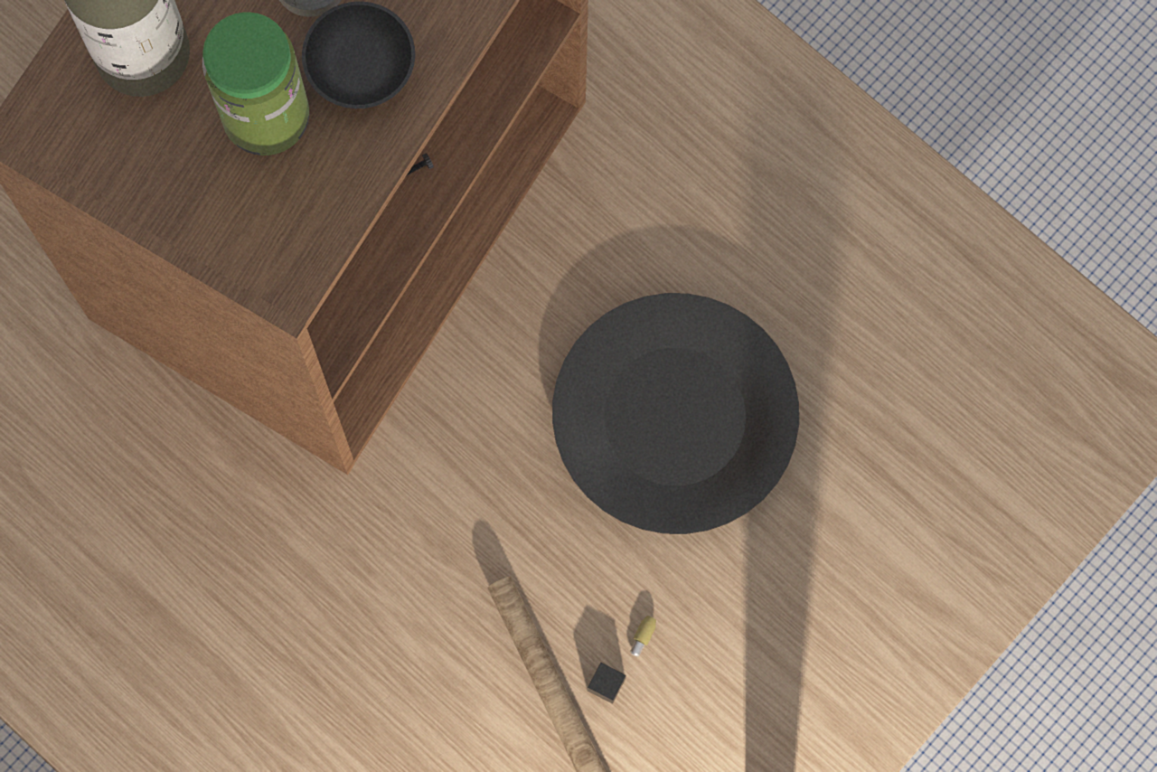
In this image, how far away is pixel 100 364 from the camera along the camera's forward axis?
2.695 meters

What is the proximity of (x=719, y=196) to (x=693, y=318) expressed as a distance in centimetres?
13.1

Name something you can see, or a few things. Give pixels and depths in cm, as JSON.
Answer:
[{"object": "plate", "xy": [675, 413], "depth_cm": 268.3}, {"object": "bowl", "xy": [358, 54], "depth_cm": 220.4}]

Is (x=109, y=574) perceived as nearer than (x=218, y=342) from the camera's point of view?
No

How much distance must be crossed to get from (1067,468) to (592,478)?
457mm

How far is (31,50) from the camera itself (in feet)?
9.081

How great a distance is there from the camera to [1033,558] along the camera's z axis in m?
2.657

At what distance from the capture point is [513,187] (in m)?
2.725

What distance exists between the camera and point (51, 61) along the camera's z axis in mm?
2205

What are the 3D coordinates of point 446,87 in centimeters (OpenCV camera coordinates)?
(-10.5, -23.6, 220.2)

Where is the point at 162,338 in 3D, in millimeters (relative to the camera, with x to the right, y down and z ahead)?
(-380, -43, 2548)

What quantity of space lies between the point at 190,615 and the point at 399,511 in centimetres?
22.0

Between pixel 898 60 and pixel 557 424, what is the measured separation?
99.1cm

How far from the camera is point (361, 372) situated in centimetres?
268.1

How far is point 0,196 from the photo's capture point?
2.733 m

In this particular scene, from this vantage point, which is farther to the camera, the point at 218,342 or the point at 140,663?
the point at 140,663

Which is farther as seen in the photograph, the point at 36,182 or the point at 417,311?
the point at 417,311

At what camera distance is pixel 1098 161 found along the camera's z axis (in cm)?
341.8
